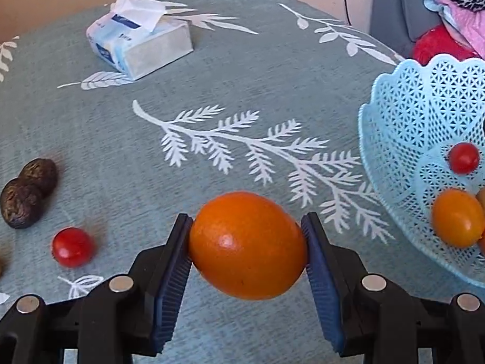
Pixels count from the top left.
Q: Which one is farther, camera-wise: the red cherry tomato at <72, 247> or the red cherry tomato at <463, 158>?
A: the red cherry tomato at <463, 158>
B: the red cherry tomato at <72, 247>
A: A
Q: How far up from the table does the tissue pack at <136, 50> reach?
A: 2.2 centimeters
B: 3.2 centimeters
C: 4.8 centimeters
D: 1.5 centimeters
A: C
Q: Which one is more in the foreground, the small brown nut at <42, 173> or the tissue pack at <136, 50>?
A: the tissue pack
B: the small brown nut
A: B
